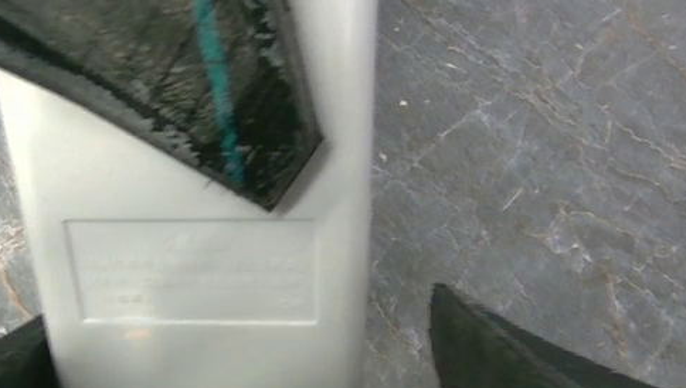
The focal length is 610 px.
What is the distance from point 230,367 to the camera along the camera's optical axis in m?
0.10

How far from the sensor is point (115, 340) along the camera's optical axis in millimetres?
93

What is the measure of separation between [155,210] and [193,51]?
25 mm

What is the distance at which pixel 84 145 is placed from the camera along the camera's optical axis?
0.267 feet

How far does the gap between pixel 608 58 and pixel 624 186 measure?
0.06m

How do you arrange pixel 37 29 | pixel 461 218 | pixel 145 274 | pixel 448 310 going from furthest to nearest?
1. pixel 461 218
2. pixel 448 310
3. pixel 145 274
4. pixel 37 29

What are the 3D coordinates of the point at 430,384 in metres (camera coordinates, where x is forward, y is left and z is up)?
(0.280, -0.039, -0.087)

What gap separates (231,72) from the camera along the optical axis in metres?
0.07

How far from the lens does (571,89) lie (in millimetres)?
292

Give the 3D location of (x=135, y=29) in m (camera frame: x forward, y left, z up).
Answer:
(0.071, 0.025, 0.020)

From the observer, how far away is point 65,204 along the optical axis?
0.278 ft

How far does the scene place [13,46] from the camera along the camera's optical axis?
6.7cm

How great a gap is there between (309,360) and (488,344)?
0.101 ft

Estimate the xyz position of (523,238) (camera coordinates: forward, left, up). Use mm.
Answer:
(286, -80, -21)

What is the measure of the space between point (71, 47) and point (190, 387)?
0.185 feet

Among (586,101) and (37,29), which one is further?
(586,101)

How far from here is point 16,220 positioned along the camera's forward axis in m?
0.27

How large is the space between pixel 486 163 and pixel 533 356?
19.5 centimetres

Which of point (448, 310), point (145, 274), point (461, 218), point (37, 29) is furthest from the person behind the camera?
point (461, 218)

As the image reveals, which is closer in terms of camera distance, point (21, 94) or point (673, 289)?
point (21, 94)

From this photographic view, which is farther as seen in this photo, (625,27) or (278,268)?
(625,27)

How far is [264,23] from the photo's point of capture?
7.2 cm
